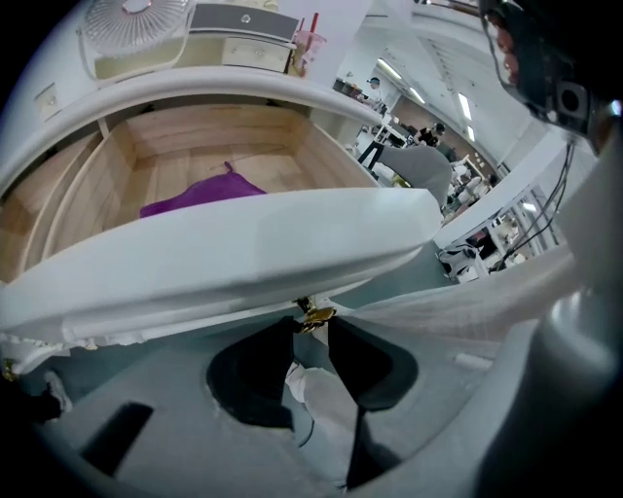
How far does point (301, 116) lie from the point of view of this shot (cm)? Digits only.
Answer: 22.5
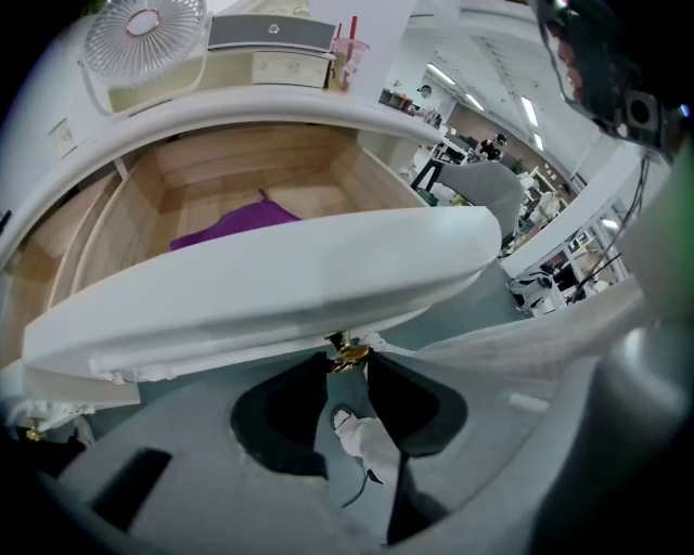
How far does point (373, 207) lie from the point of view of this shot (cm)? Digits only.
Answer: 21.6
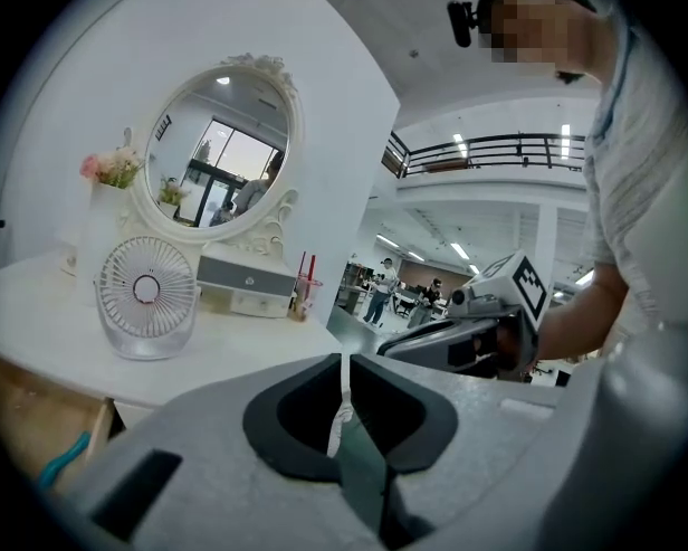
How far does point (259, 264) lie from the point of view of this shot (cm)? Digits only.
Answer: 40.4
